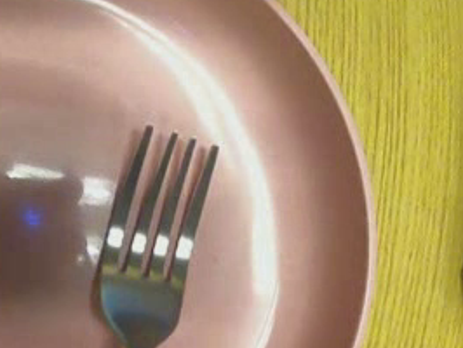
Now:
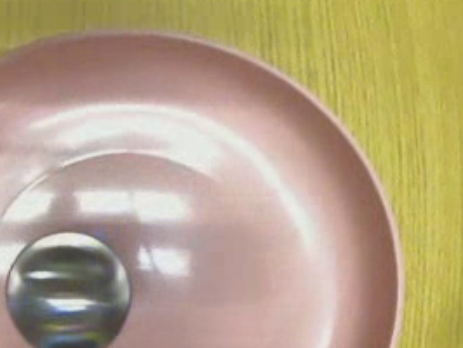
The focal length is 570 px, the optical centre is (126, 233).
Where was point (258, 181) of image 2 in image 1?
[209, 122]
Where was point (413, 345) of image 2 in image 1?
out of view
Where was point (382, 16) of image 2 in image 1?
out of view
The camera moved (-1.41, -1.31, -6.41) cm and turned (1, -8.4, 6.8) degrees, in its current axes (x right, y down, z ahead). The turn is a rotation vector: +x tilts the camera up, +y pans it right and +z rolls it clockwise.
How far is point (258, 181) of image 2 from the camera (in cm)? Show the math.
In image 1: (209, 122)
Lens distortion: too large to triangulate
Estimated depth ≈ 21.8 cm
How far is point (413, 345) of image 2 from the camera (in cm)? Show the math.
In image 1: out of view, so can't triangulate
Estimated depth ≈ 23.9 cm
